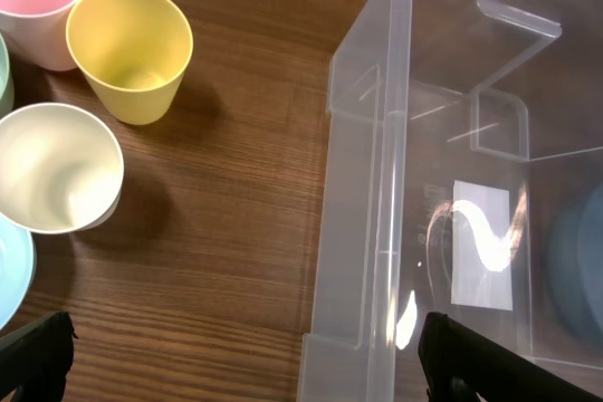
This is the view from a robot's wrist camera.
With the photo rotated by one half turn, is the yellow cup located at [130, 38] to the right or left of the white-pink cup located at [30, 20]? left
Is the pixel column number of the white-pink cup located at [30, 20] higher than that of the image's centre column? no
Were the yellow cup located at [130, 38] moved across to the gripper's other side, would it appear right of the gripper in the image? yes
